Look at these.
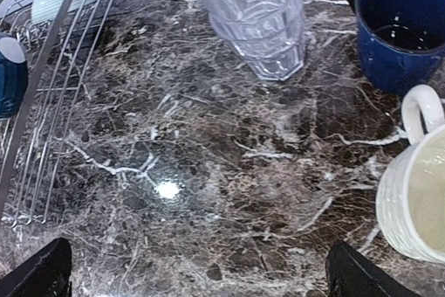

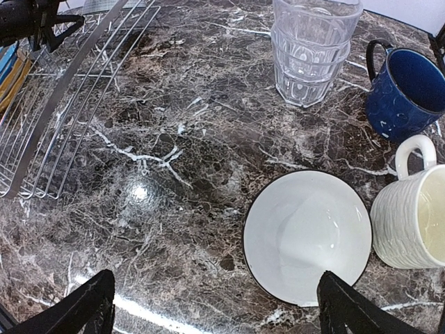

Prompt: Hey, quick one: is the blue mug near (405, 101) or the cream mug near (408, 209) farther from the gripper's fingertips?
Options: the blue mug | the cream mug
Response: the blue mug

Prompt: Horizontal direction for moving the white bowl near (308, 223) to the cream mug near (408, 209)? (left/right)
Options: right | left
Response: right

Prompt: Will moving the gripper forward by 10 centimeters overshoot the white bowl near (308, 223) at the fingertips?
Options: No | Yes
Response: Yes

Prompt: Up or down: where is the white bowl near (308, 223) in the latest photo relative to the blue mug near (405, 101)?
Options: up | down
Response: down

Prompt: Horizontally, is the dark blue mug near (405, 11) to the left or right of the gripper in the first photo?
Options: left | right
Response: right

